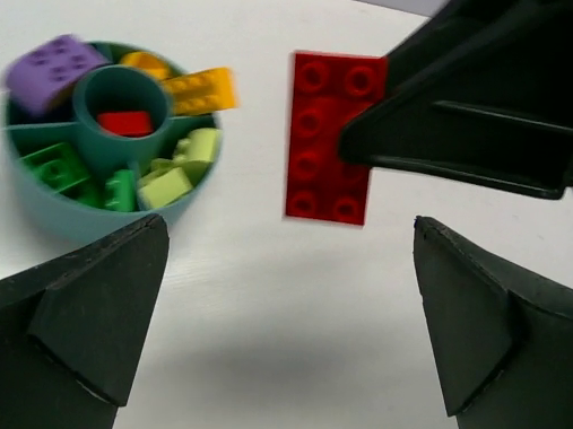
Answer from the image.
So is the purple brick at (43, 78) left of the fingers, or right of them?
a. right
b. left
b
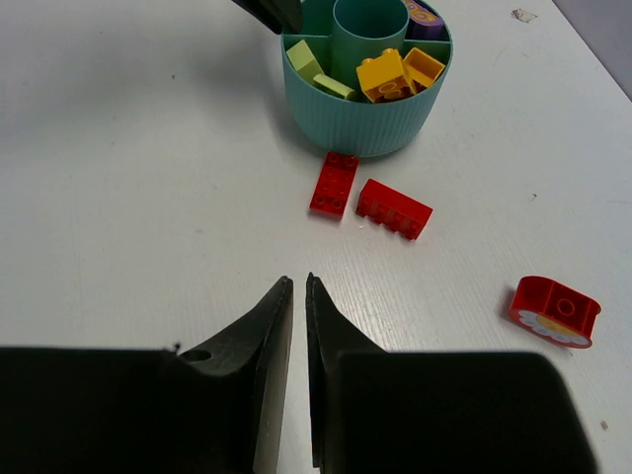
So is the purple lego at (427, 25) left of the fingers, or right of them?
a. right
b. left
a
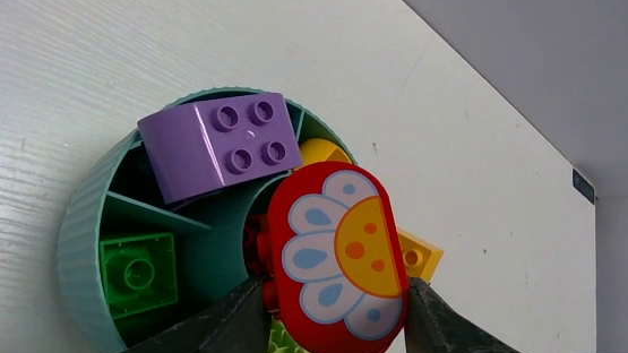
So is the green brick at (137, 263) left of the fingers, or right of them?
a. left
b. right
a
